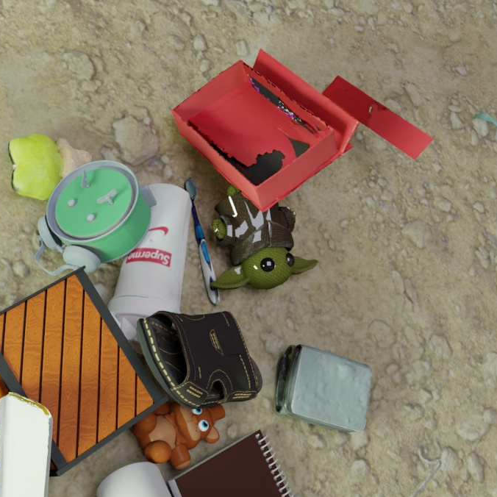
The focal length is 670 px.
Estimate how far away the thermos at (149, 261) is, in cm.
86.9
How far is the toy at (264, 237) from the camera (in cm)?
94.1
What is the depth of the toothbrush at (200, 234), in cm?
94.5
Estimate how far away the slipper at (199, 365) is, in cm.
79.8
